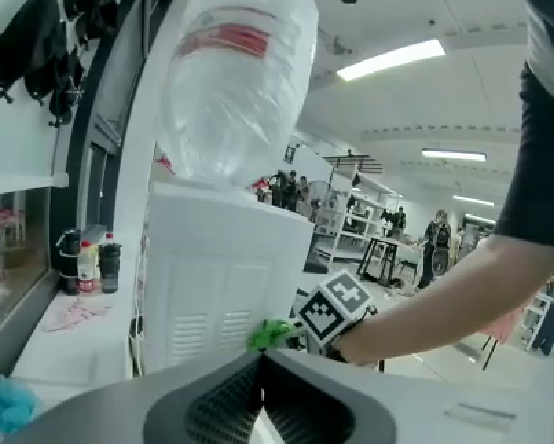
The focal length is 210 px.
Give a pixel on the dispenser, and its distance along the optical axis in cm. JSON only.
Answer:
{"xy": [226, 296], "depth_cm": 30.3}

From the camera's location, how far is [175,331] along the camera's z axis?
26.5cm

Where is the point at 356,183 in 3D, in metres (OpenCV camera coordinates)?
(1.530, -0.754, 3.910)

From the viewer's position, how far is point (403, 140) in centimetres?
377.8

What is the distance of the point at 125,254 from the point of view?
1.079m

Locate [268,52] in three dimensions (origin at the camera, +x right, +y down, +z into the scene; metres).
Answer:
(-0.008, -0.271, 0.289)

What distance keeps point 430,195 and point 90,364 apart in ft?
20.812

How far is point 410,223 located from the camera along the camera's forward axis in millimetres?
4809

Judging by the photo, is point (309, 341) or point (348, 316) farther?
point (309, 341)

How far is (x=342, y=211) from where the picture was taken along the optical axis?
3.914m

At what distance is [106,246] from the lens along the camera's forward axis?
2.195 feet

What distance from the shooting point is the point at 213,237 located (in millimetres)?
272

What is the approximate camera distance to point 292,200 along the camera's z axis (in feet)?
13.746

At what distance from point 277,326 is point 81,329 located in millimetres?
596

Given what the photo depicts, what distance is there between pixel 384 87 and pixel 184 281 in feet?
11.482

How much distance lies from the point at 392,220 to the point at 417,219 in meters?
1.160

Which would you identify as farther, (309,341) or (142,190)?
(142,190)

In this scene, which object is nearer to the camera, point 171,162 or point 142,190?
point 171,162
